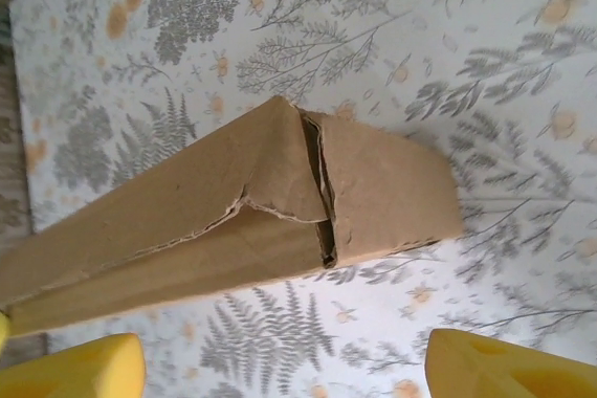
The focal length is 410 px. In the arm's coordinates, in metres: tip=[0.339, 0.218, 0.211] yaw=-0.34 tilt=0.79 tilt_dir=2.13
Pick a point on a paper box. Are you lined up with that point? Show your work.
Paper box: pixel (292, 192)
Where the gripper would land if it went straight down: (481, 255)
Offset right in the picture ≈ -0.014 m
Offset up in the picture ≈ 0.037 m
Picture right, in the arm's axes = (cos(yaw), sin(yaw)) = (cos(-0.34), sin(-0.34)) = (0.943, -0.333)
Picture up, in the arm's axes = (-sin(yaw), cos(yaw)) = (0.333, 0.943)
Move = offset right · picture right + offset up · picture up = -0.014 · (0.943, -0.333) + 0.037 · (0.333, 0.943) = (-0.001, 0.040) m
New position = tip + move = (0.339, 0.218) + (-0.001, 0.040) = (0.338, 0.258) m
Distance to move = √((-0.001)² + 0.040²) = 0.040 m
Lined up (within 0.02 m)? 0.040 ≥ 0.02, so no
